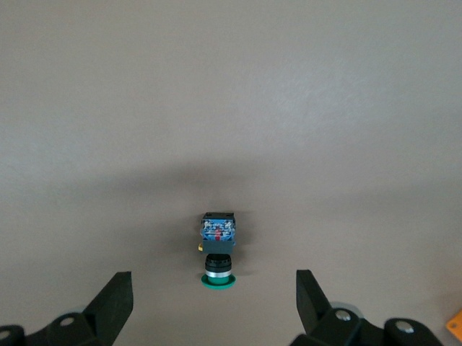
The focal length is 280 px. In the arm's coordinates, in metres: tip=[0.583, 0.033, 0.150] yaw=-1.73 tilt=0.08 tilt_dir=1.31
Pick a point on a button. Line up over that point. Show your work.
Button: pixel (217, 252)
Going straight down, the gripper lands at: (230, 216)
Offset right in the picture ~ -0.014 m
Offset up in the picture ~ -0.038 m
Picture right, in the arm's axes = (cos(yaw), sin(yaw)) = (cos(-1.73), sin(-1.73)) = (-0.159, -0.987)
Picture up, in the arm's axes = (-sin(yaw), cos(yaw)) = (0.987, -0.159)
Move = offset right * picture right + offset up * picture up = -0.014 * (-0.159, -0.987) + (-0.038) * (0.987, -0.159) = (-0.035, 0.020) m
New position = tip + move = (0.583, 0.033) + (-0.035, 0.020) = (0.548, 0.053) m
Length of the move = sqrt((-0.035)**2 + 0.020**2) = 0.040 m
Lined up before moving (within 0.02 m)? 0.040 >= 0.02, so no
